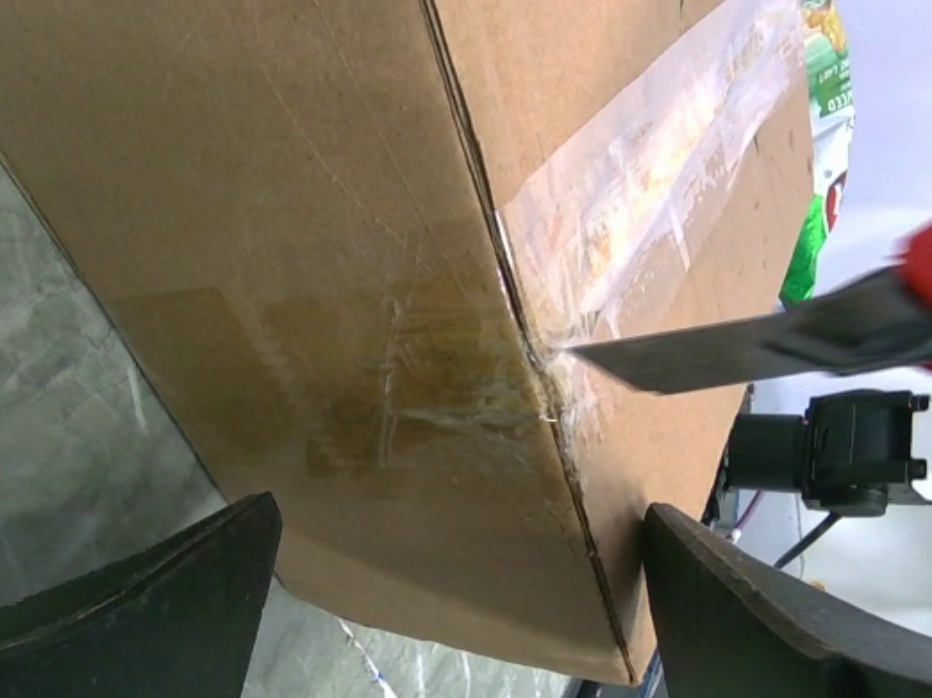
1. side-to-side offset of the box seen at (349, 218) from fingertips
14 millimeters to the left.
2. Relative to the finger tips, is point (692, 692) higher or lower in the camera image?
Lower.
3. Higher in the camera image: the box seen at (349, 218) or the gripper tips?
The box seen at (349, 218).
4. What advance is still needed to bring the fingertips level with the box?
About 8 millimeters.
